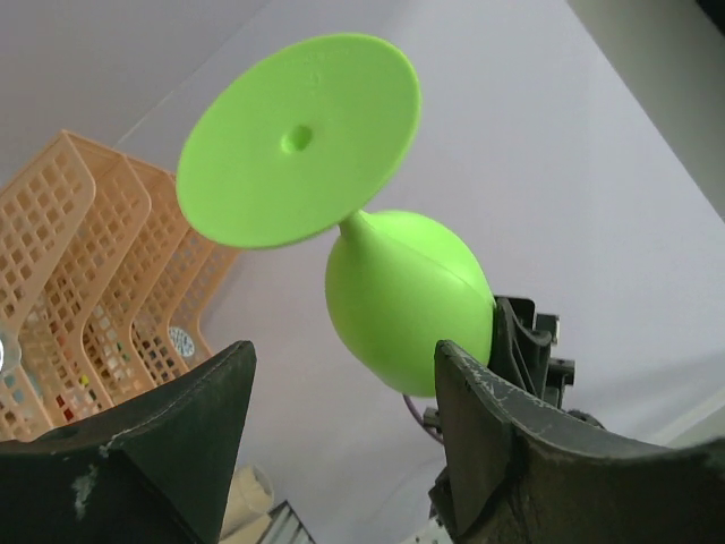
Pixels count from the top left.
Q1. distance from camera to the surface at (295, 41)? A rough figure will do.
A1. 77 cm

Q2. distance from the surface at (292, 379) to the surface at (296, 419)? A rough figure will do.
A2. 8 cm

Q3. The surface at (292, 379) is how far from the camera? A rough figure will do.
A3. 80 cm

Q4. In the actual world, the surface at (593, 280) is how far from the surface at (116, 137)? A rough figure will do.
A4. 90 cm

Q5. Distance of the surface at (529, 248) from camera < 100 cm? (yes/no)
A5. yes

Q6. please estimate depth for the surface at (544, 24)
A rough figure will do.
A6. 71 cm

